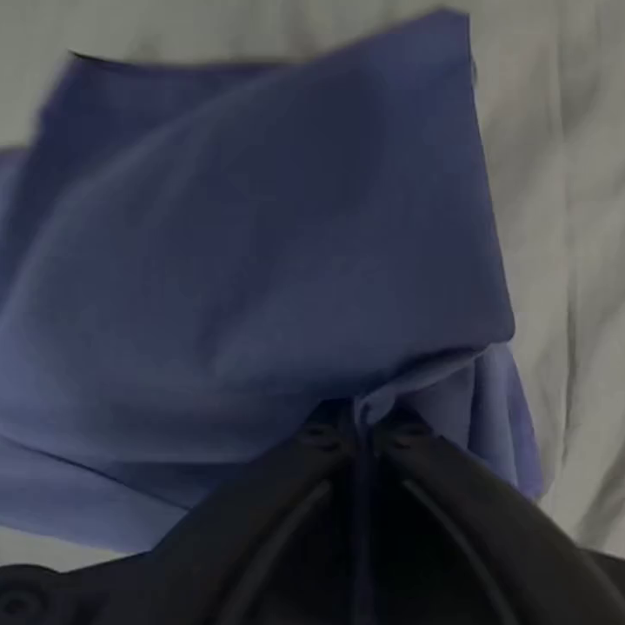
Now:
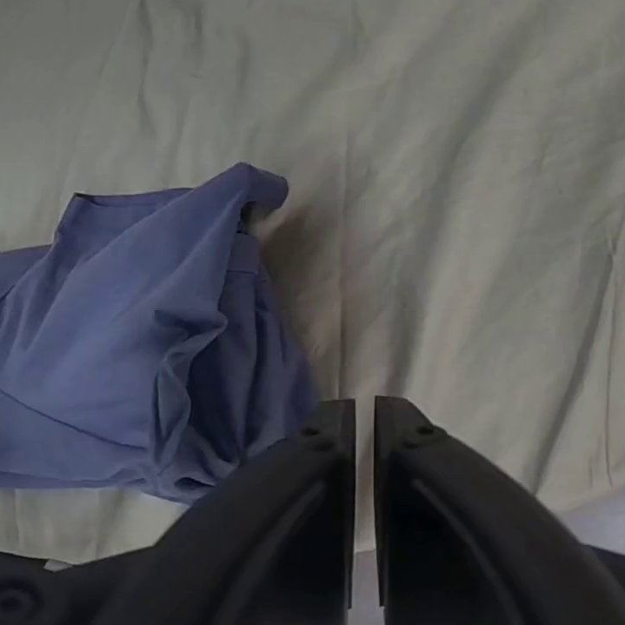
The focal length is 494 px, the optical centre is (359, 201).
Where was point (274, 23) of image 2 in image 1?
out of view
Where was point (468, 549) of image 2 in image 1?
on the gripper
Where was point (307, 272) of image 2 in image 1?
[510, 219]
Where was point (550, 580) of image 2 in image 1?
on the gripper
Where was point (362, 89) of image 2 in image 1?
out of view
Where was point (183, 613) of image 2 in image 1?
on the gripper
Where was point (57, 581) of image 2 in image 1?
on the gripper
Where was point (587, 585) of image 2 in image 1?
on the gripper
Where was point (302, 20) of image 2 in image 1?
out of view
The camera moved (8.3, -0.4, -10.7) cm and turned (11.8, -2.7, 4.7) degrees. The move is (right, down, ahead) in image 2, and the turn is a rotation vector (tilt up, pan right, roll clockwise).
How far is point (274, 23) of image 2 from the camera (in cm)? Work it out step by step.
Match in image 1: out of view, so can't triangulate
Estimated depth ≈ 33.4 cm
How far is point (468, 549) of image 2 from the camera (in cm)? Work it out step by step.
Match in image 1: it moves with the camera, so can't triangulate
Estimated depth ≈ 6.0 cm
